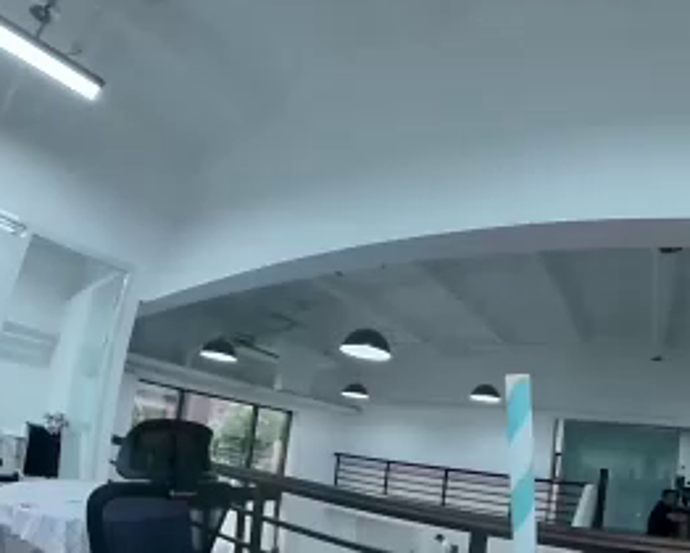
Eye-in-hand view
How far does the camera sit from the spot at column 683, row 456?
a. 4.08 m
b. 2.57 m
a.
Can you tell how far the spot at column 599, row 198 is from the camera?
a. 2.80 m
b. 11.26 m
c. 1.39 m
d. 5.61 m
c.
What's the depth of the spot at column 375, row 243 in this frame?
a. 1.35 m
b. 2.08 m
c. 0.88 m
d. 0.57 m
b.
